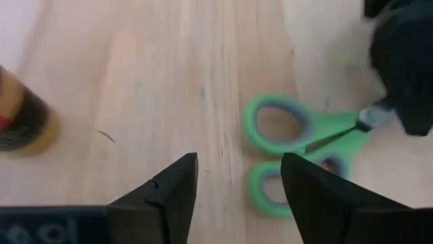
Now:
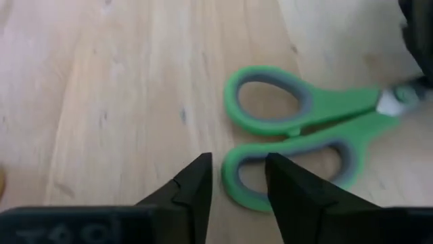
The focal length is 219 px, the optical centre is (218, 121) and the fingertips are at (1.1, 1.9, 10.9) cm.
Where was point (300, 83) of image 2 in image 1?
[302, 108]
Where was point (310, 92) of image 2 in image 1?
[310, 116]
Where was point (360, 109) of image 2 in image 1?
[345, 129]
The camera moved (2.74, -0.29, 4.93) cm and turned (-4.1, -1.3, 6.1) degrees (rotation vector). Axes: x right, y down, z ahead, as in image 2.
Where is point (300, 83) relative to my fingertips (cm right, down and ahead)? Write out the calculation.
In image 1: (302, 108)
Lens distortion: small
Without the rotation = (302, 108) rotated by (4.1, 1.3, -6.1) degrees = (306, 83)
Parallax in x = 306 − 300 = 6 px, too small to triangulate
Estimated depth ≈ 12.1 cm
Right of the camera = (x − centre x) × depth / focal length = (300 − 218) × 12.1 / 219 = 4.5 cm
Down from the camera = (y − centre y) × depth / focal length = (83 − 121) × 12.1 / 219 = -2.1 cm
From the fingertips = (right, down, depth) − fingertips = (4.5, -2.1, 12.1) − (1.1, 1.9, 10.9) = (3.4, -4.0, 1.2) cm
Would closing now pinch that exact spot? no
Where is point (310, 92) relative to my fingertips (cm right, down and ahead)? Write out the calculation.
In image 1: (310, 116)
Lens distortion: small
Without the rotation = (310, 116) rotated by (4.1, 1.3, -6.1) degrees = (315, 90)
Parallax in x = 315 − 310 = 5 px, too small to triangulate
Estimated depth ≈ 11.9 cm
Right of the camera = (x − centre x) × depth / focal length = (310 − 218) × 11.9 / 219 = 5.0 cm
Down from the camera = (y − centre y) × depth / focal length = (92 − 121) × 11.9 / 219 = -1.6 cm
From the fingertips = (right, down, depth) − fingertips = (5.0, -1.6, 11.9) − (1.1, 1.9, 10.9) = (3.9, -3.5, 1.0) cm
Would closing now pinch that exact spot? no
